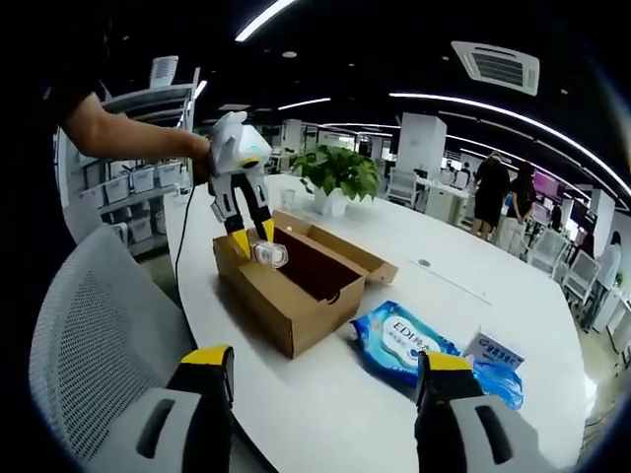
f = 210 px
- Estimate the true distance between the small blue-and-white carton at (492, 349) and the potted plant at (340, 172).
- Best guess: 727mm.
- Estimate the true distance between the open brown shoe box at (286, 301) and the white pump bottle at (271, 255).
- Best guess: 157mm.
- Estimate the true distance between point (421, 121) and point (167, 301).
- Best guess: 6026mm.
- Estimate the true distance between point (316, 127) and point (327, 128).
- Best guess: 344mm.
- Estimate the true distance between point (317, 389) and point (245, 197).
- Best guess: 300mm.
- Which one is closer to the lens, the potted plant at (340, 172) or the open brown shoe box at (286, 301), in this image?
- The open brown shoe box, I think.
